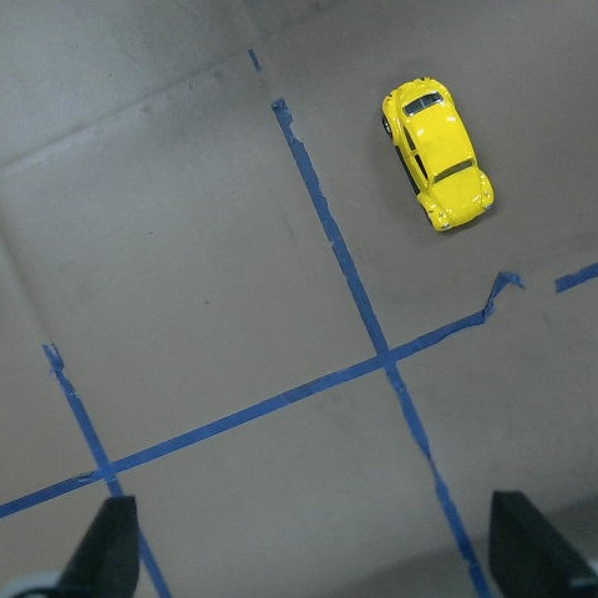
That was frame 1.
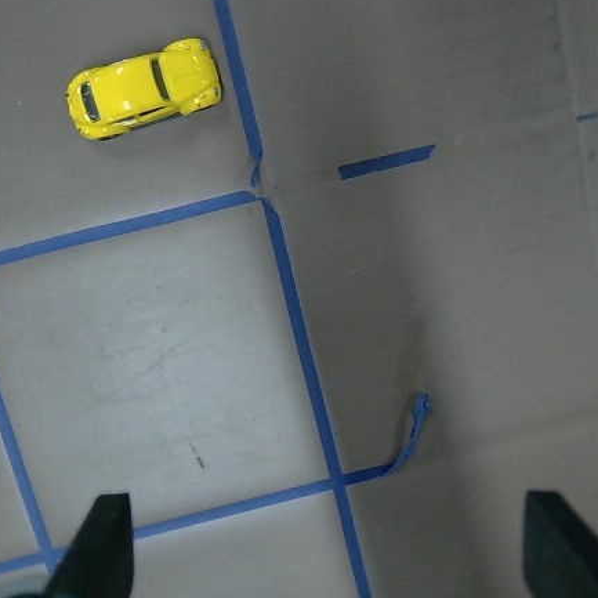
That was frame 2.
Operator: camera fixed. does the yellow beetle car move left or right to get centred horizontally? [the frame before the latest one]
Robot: left
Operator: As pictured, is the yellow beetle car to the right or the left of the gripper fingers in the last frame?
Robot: left
